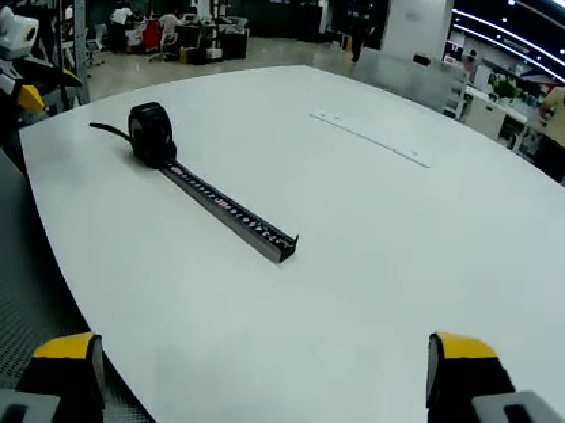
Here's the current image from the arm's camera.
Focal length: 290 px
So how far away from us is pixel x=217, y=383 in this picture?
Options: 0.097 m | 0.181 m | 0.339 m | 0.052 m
0.181 m
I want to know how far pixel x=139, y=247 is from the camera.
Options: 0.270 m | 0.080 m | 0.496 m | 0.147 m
0.270 m
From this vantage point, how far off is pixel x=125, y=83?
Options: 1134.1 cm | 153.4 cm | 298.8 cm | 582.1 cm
298.8 cm
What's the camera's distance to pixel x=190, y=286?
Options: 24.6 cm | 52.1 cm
24.6 cm
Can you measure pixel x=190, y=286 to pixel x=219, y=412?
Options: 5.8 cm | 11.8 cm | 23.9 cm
11.8 cm
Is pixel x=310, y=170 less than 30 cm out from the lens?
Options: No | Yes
No
